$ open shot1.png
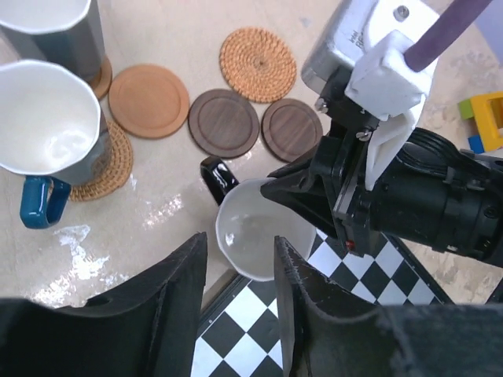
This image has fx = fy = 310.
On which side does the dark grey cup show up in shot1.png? left
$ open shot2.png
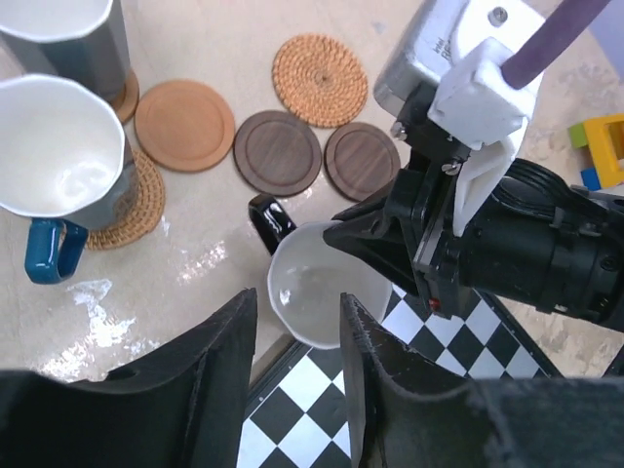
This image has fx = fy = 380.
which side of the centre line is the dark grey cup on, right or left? left
